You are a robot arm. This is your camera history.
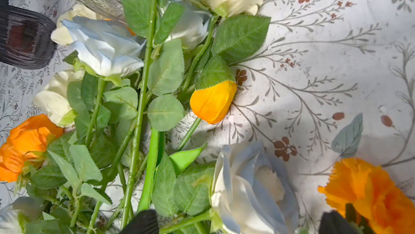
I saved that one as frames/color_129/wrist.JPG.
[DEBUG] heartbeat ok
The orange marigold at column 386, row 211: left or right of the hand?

right

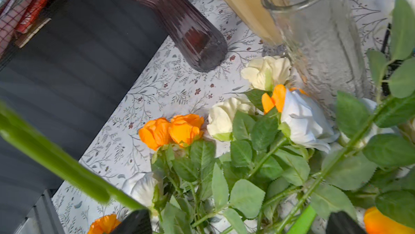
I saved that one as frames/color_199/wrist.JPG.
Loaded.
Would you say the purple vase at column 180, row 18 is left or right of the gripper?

left

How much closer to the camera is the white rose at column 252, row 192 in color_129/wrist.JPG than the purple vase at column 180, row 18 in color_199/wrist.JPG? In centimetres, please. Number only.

30.3

